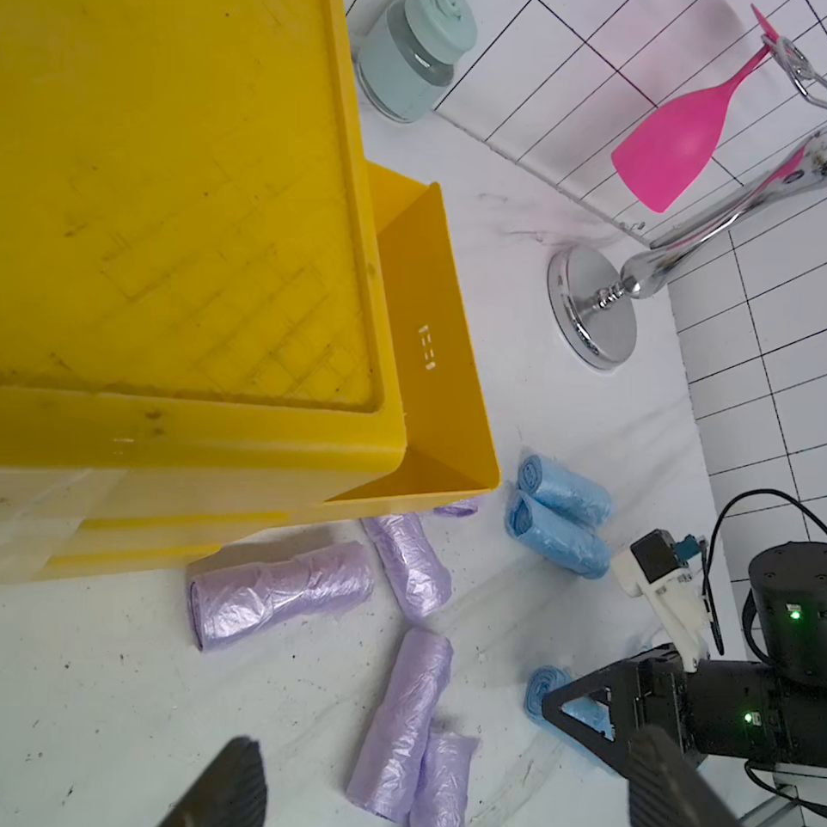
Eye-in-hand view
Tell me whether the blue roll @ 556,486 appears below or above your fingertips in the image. In the image, the blue roll @ 556,486 is above the fingertips.
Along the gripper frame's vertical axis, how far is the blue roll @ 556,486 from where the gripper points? You'd move 19.7 centimetres down.
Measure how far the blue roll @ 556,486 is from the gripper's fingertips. Around 44.9 centimetres to the blue roll @ 556,486.
